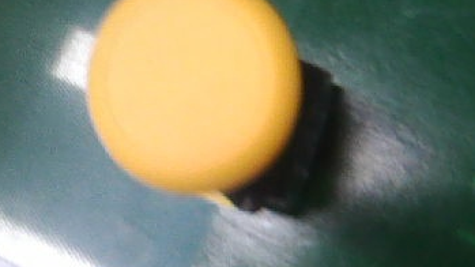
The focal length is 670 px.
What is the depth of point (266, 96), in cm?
10.2
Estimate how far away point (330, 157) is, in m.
0.19
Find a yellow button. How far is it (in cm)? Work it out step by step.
Position in the image: (195, 79)
Edges: (90, 67), (301, 97)
Apparent size = √((301 − 90)² + (97 − 67)²) = 213 px
Real size ≈ 3.4 cm
Depth = focal length × real size ÷ apparent size = 670 × 3.4 ÷ 213 = 10.7 cm
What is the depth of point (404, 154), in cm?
18.4
